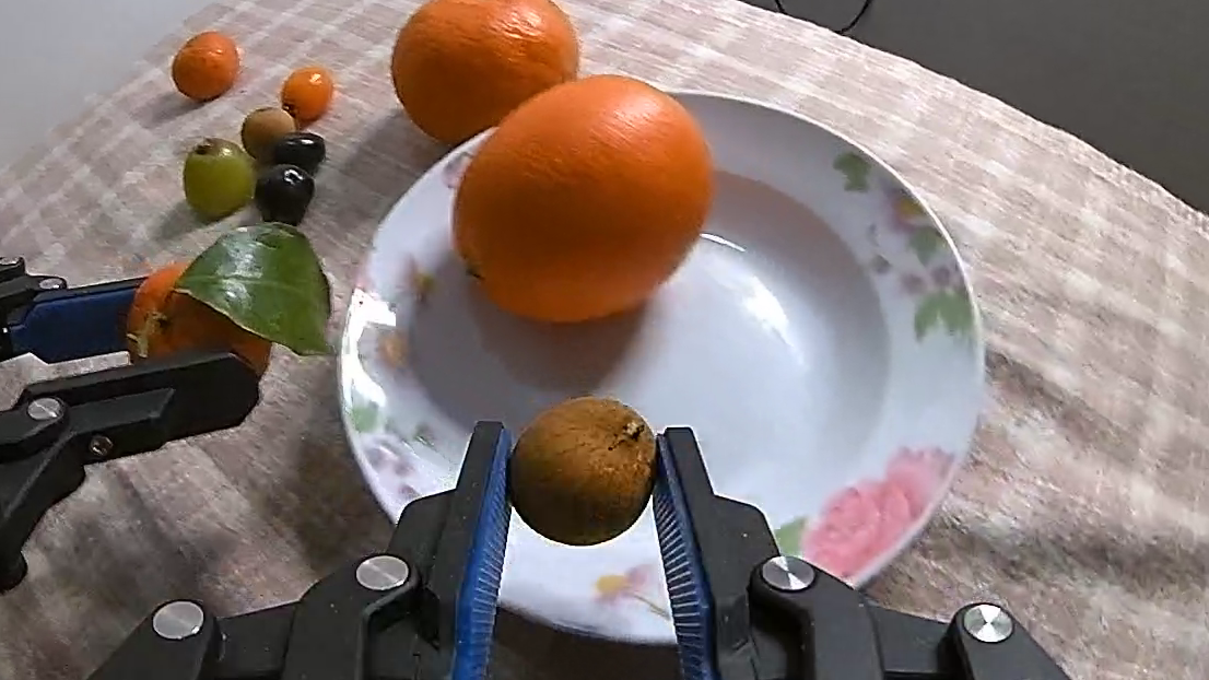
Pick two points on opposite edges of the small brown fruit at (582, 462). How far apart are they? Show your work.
Actual size ≈ 2.6 cm
Edge pixels: (582, 397), (582, 544)
Size in the image = 544 − 397 = 147 px
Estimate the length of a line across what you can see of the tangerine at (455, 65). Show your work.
Actual size ≈ 7.1 cm
Edge pixels: (399, 99), (556, 6)
Size in the image = √((556 − 399)² + (99 − 6)²) = 182 px
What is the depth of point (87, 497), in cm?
18.3
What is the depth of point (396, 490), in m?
0.154
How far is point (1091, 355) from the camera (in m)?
0.186
